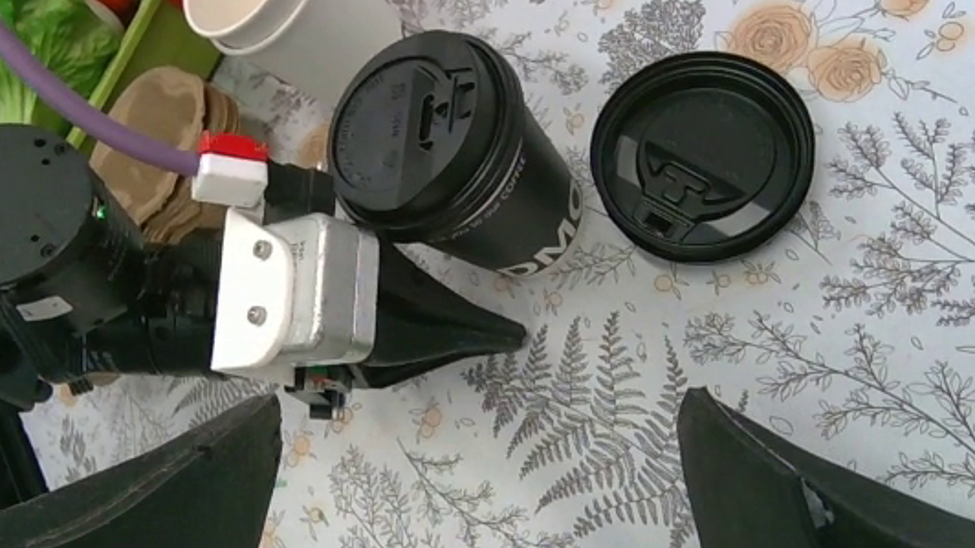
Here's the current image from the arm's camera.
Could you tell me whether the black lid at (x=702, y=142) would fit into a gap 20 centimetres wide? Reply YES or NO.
YES
